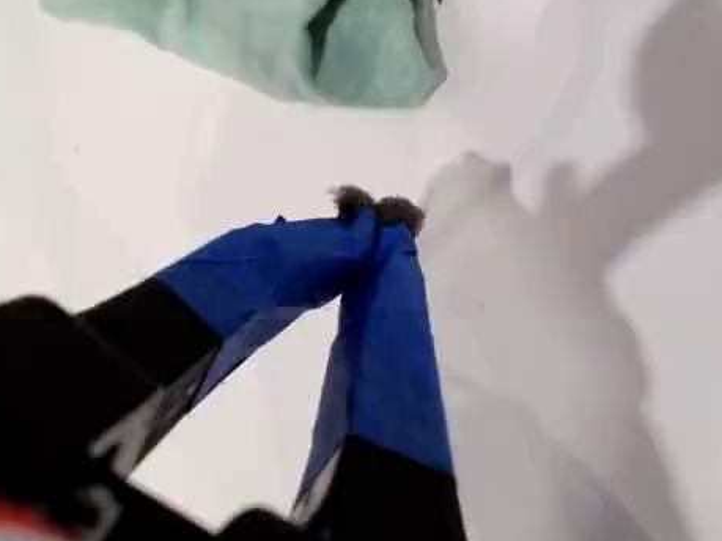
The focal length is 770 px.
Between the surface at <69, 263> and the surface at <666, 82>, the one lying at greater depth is the surface at <69, 263>.
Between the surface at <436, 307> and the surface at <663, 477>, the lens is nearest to the surface at <663, 477>.
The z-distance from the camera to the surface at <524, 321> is 20.0 cm.
